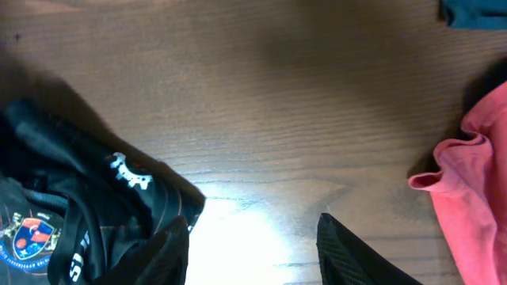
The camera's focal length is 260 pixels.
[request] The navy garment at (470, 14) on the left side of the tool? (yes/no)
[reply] No.
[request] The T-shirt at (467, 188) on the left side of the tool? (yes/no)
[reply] No.
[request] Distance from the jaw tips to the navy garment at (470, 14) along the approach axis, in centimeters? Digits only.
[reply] 16.7
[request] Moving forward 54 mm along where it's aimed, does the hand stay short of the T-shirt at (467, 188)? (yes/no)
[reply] Yes.
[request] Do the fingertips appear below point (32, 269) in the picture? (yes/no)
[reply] No.
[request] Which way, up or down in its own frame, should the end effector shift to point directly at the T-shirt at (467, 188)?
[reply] down
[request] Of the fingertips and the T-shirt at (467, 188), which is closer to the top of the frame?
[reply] The T-shirt at (467, 188).
